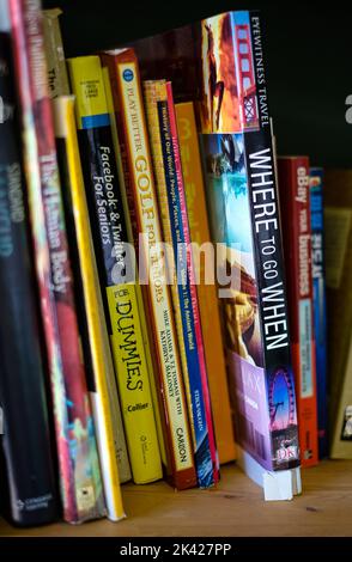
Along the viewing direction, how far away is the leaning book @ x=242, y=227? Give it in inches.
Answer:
26.4 inches
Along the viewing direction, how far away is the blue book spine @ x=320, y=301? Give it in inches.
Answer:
28.8 inches
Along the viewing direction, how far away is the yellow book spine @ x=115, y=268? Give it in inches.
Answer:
26.6 inches
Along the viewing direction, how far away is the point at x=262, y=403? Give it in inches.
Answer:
26.7 inches
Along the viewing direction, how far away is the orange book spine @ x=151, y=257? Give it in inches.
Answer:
26.4 inches
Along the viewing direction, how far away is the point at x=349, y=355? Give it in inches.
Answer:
28.7 inches
